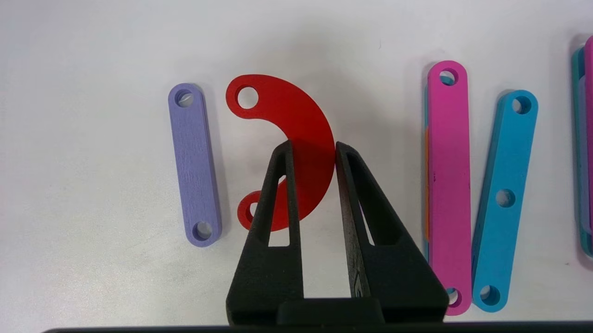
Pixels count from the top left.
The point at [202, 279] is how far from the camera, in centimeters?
16.1 cm

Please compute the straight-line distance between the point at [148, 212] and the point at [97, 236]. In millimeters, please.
31 mm

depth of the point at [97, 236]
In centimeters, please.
16.4 cm

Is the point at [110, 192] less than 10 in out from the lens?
Yes

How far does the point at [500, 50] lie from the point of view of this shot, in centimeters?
16.9 cm

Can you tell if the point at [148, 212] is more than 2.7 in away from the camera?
Yes

